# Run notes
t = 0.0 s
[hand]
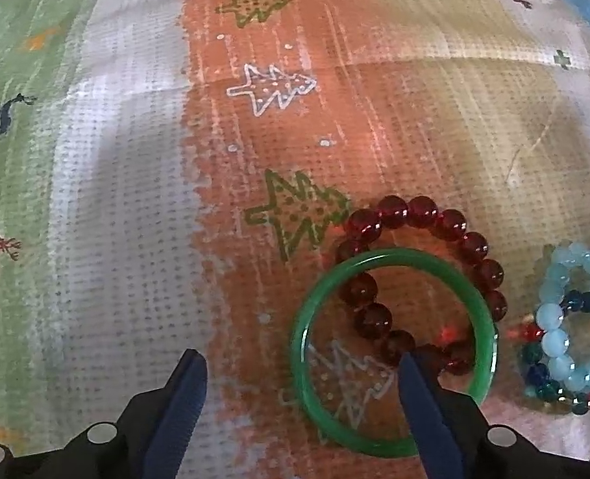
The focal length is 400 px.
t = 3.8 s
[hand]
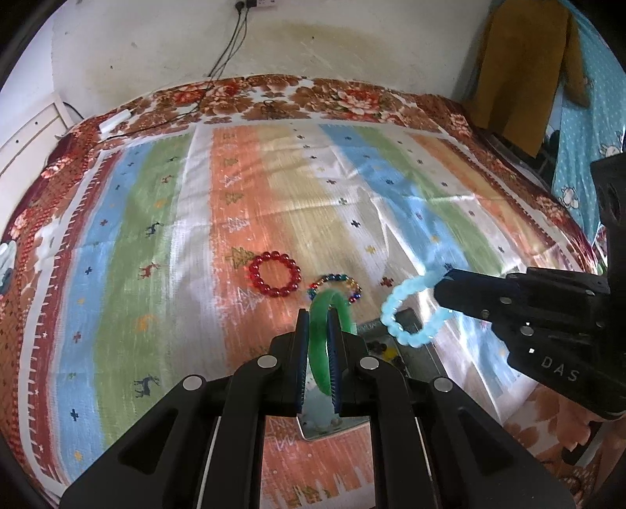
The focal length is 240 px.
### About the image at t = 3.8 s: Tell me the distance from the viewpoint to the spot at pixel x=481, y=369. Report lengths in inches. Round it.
10 inches

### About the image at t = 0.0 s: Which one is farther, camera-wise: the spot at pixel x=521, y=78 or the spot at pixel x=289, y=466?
the spot at pixel x=521, y=78

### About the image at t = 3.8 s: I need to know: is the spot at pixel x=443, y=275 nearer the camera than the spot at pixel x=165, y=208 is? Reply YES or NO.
YES

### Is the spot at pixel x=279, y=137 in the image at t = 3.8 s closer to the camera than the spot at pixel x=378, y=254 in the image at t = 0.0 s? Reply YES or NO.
NO

